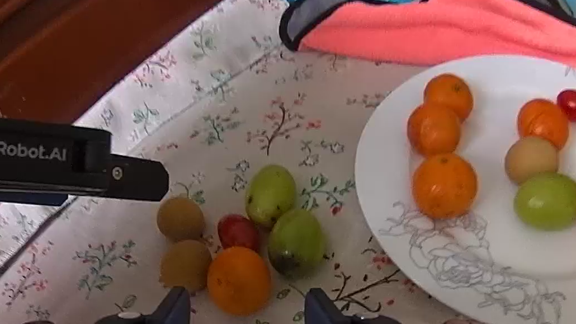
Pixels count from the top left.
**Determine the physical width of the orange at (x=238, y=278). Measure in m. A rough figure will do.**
0.03 m

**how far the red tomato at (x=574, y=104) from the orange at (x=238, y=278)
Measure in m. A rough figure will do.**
0.22 m

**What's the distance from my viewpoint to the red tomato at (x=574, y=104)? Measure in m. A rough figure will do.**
0.19 m

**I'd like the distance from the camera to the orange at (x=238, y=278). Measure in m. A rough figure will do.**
0.19 m

